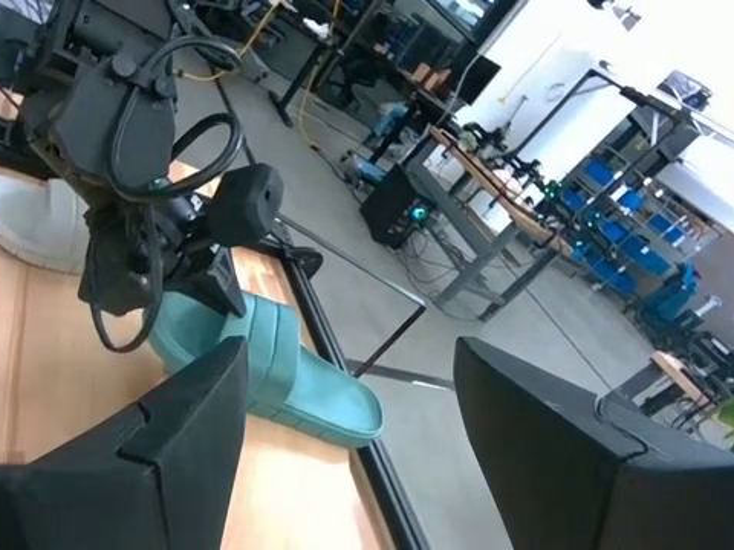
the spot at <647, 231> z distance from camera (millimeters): 4990
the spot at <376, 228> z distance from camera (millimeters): 3829
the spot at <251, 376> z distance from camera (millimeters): 410
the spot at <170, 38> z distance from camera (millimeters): 309
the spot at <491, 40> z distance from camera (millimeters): 5017
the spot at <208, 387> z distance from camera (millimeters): 79
